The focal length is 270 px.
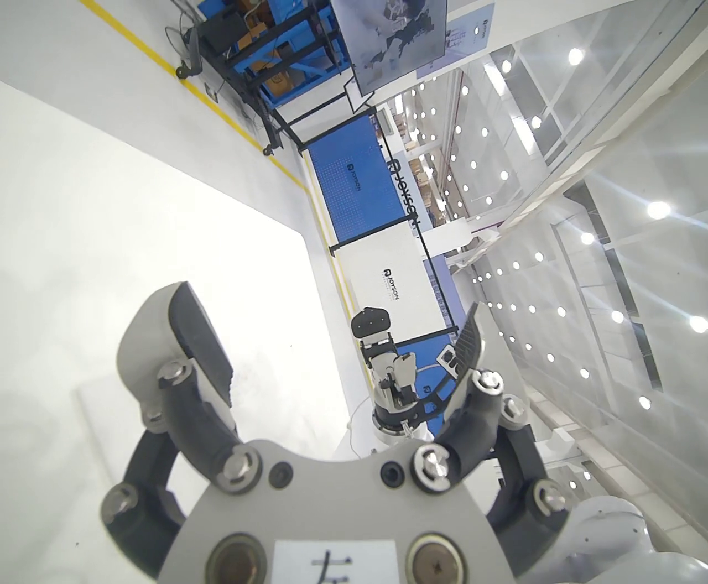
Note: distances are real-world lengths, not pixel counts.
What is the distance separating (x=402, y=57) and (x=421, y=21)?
1.022ft

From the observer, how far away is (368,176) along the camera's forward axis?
3202 mm

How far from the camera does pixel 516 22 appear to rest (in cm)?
245.5

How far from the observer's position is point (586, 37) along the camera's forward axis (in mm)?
2974

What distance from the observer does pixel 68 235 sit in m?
0.240

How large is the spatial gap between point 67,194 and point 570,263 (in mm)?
6583

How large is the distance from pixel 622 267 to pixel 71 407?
6001 millimetres

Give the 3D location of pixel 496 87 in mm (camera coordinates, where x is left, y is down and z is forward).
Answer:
(-2843, -3820, 4693)

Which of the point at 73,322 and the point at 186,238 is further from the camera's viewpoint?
the point at 186,238

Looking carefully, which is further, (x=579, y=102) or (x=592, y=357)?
(x=592, y=357)

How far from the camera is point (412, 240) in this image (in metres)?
3.070

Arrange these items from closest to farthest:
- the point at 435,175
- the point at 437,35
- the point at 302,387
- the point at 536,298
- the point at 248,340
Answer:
the point at 248,340, the point at 302,387, the point at 437,35, the point at 536,298, the point at 435,175

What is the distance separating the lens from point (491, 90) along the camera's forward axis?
4.805m

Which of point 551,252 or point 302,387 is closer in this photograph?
point 302,387

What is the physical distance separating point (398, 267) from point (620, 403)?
5261 mm

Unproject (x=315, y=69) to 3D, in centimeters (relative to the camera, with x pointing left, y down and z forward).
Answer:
(27.8, -210.5, 242.0)

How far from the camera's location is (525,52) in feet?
12.964

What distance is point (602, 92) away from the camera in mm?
3138

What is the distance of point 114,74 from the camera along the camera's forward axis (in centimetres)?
108.3

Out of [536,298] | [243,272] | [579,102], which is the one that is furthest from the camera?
[536,298]

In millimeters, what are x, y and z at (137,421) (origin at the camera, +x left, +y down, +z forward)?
(207, 131, 252)

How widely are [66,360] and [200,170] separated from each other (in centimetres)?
155.0

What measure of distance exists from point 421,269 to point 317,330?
8.311 ft
